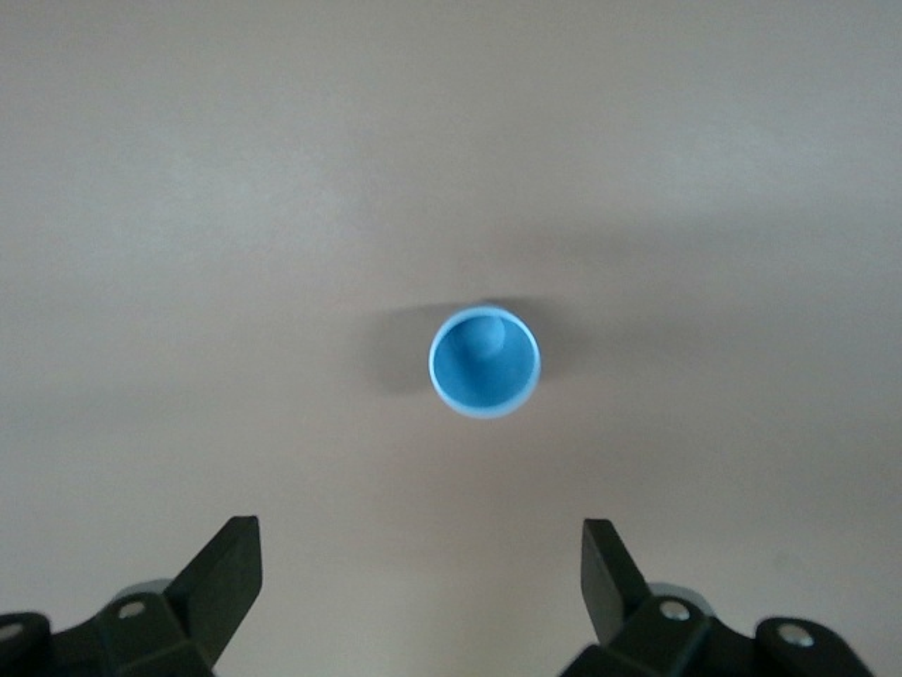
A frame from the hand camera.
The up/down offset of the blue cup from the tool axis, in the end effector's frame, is 1 inch up.
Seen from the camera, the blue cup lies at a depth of 19 inches.
